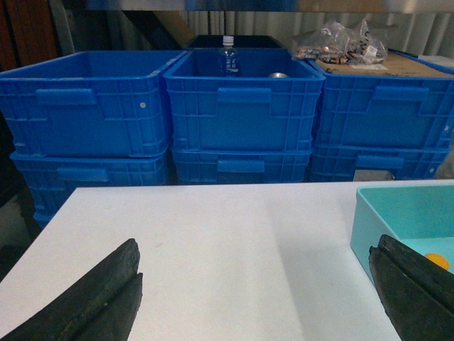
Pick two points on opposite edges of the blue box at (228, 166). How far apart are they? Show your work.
True size ≈ 29.3 cm
Edges: (176, 166), (305, 168)
Size in pixels = √((305 - 176)² + (168 - 166)²) = 129 px
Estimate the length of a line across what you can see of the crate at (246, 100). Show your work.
True size ≈ 29.2 cm
Edges: (171, 100), (316, 100)
Size in pixels = 316 - 171 = 145 px
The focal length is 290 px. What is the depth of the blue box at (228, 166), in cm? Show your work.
Depth = focal length · true size / size in pixels = 290 · 29.3 / 129 = 65.9 cm
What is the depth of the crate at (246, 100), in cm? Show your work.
Depth = focal length · true size / size in pixels = 290 · 29.2 / 145 = 58.4 cm
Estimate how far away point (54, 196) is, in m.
0.633
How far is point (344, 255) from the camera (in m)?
0.432
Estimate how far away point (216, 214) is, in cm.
51.7
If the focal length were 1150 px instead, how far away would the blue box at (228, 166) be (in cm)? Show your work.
Depth = focal length · true size / size in pixels = 1150 · 29.3 / 129 = 261.2 cm
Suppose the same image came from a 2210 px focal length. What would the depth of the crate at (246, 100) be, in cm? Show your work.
Depth = focal length · true size / size in pixels = 2210 · 29.2 / 145 = 445.0 cm
